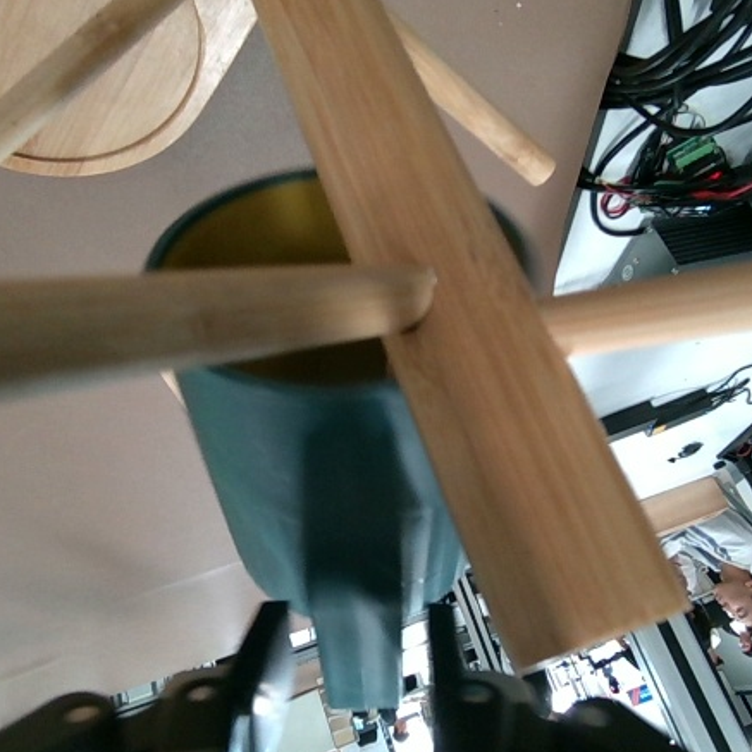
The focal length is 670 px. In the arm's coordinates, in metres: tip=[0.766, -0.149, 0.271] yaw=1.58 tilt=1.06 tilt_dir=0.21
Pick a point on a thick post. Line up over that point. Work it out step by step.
Thick post: at (444, 338)
Spot straight below the gripper: (356, 665)
Gap right in the picture: about 0.029 m
Gap up in the picture: about 0.093 m
Picture right, in the arm's axes = (cos(yaw), sin(yaw)) = (cos(1.58), sin(1.58)) = (-0.009, 1.000)
Picture up, in the arm's axes = (-sin(yaw), cos(yaw)) = (-1.000, -0.009)
Move = gap right * picture right + gap up * picture up = 0.029 * (-0.009, 1.000) + 0.093 * (-1.000, -0.009) = (-0.093, 0.028) m
New position = tip + move = (0.766, -0.149) + (-0.093, 0.028) = (0.673, -0.121) m
Distance to move = sqrt((-0.093)^2 + 0.028^2) = 0.097 m
Lined up before moving (within 0.02 m)? 0.097 >= 0.02, so no
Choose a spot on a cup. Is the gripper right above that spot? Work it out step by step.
Cup: at (307, 477)
Spot straight below the gripper: (356, 665)
Gap right in the picture: about 0.004 m
Gap up in the picture: about 0.071 m
Picture right, in the arm's axes = (cos(yaw), sin(yaw)) = (cos(1.58), sin(1.58)) = (-0.009, 1.000)
Picture up, in the arm's axes = (-sin(yaw), cos(yaw)) = (-1.000, -0.009)
Move = gap right * picture right + gap up * picture up = 0.004 * (-0.009, 1.000) + 0.071 * (-1.000, -0.009) = (-0.071, 0.003) m
New position = tip + move = (0.766, -0.149) + (-0.071, 0.003) = (0.695, -0.146) m
Distance to move = sqrt((-0.071)^2 + 0.003^2) = 0.071 m
Lined up (within 0.02 m)? 0.071 >= 0.02, so no
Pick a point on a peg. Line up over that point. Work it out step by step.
Peg: at (133, 320)
Spot straight below the gripper: (356, 665)
Gap right in the picture: about -0.006 m
Gap up in the picture: about 0.122 m
Picture right, in the arm's axes = (cos(yaw), sin(yaw)) = (cos(1.58), sin(1.58)) = (-0.009, 1.000)
Picture up, in the arm's axes = (-sin(yaw), cos(yaw)) = (-1.000, -0.009)
Move = gap right * picture right + gap up * picture up = -0.006 * (-0.009, 1.000) + 0.122 * (-1.000, -0.009) = (-0.122, -0.007) m
New position = tip + move = (0.766, -0.149) + (-0.122, -0.007) = (0.644, -0.156) m
Distance to move = sqrt((-0.122)^2 + (-0.007)^2) = 0.122 m
Lined up before moving (within 0.02 m)? 0.122 >= 0.02, so no
